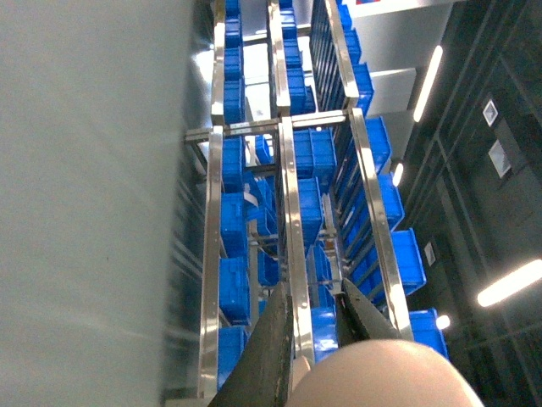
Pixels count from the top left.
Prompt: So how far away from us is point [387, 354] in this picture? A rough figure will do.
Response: roughly 0.07 m

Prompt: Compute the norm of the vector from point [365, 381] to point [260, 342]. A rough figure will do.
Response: roughly 0.03 m

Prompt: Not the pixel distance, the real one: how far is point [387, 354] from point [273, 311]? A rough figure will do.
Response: roughly 0.03 m

